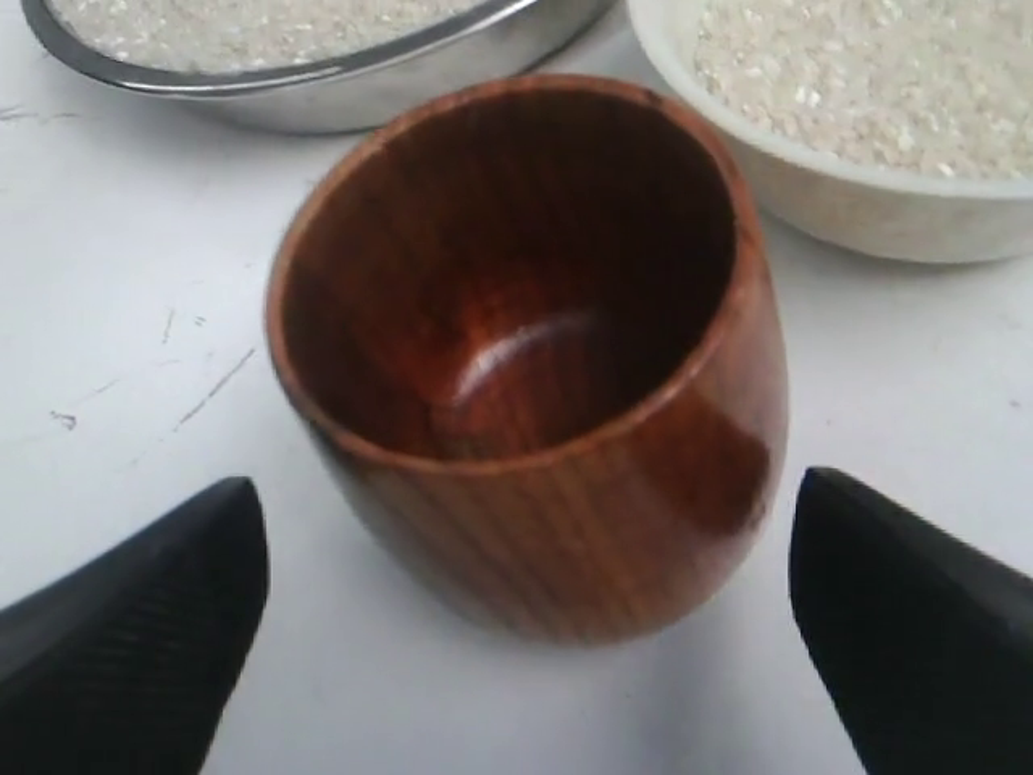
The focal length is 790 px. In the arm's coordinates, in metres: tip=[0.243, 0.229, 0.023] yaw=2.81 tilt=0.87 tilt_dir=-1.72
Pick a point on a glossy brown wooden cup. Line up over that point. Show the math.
Glossy brown wooden cup: pixel (525, 338)
Spot straight below the gripper: (525, 578)
Gap right in the image ≈ -0.002 m
Gap up in the image ≈ 0.049 m
Image right, in the arm's axes = (cos(yaw), sin(yaw)) = (cos(2.81), sin(2.81)) = (-0.946, 0.326)
Image up, in the arm's axes = (-sin(yaw), cos(yaw)) = (-0.326, -0.946)
Move = gap right * image right + gap up * image up = -0.002 * (-0.946, 0.326) + 0.049 * (-0.326, -0.946) = (-0.014, -0.047) m
Target = tip + move = (0.243, 0.229) + (-0.014, -0.047) = (0.229, 0.182) m
Length of the move = sqrt((-0.014)^2 + (-0.047)^2) = 0.049 m
Lined up already (within 0.02 m)? 0.049 >= 0.02, so no
